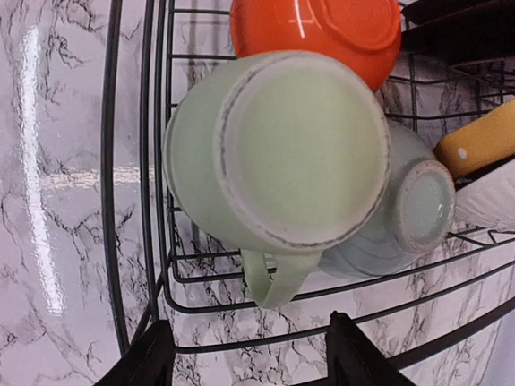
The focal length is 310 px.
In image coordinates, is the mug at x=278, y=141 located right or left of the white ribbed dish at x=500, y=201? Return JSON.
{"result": "left"}
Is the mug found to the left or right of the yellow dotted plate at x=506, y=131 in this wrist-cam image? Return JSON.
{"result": "left"}
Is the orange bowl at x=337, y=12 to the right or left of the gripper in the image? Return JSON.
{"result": "right"}
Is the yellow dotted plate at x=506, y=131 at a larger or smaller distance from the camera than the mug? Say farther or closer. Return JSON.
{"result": "farther"}
